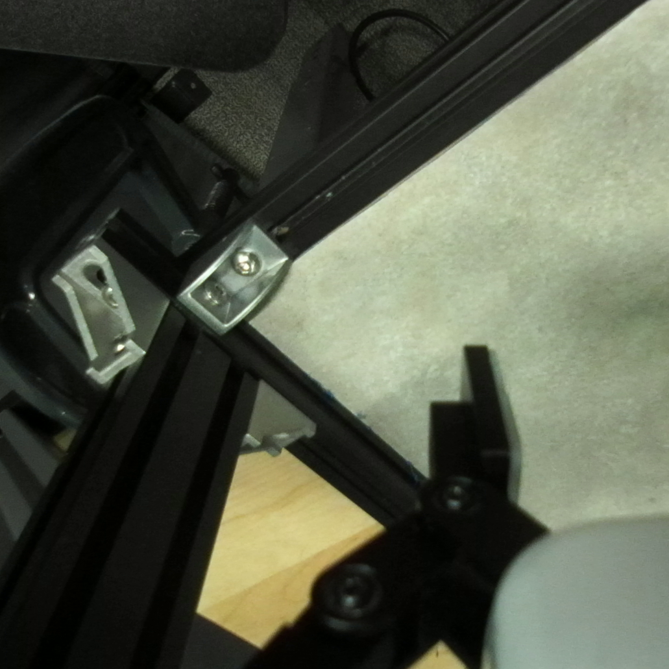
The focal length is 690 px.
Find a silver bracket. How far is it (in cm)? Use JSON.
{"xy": [230, 283], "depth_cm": 22.6}
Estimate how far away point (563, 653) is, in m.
0.068
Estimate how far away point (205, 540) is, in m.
0.181
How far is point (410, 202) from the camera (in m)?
0.218
